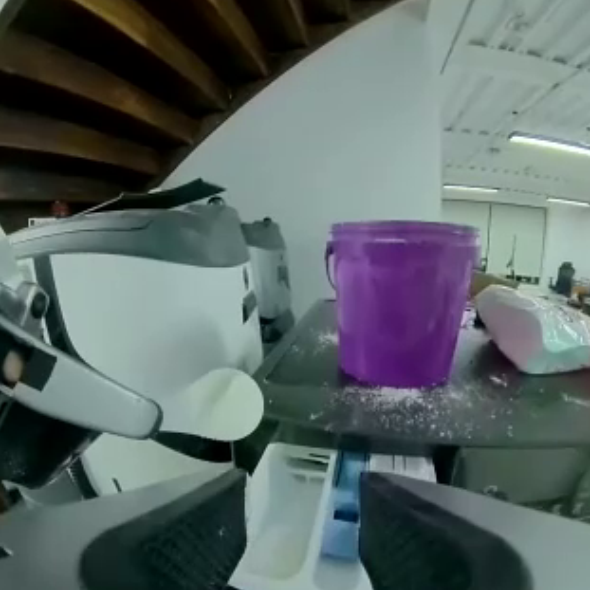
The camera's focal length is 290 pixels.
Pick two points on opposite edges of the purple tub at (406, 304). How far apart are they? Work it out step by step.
Real span ≈ 13.4 cm
Edges: (336, 304), (465, 304)
Span in the image = 465 − 336 = 129 px
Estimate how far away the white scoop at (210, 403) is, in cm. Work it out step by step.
Real span ≈ 4.2 cm
Edges: (210, 372), (210, 439)
Span in the image = 439 − 372 = 67 px
Depth = focal length × real span / span in the image = 290 × 4.2 / 67 = 18.2 cm
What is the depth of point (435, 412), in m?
0.24
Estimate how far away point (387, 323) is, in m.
0.27
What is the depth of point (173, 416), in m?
0.16
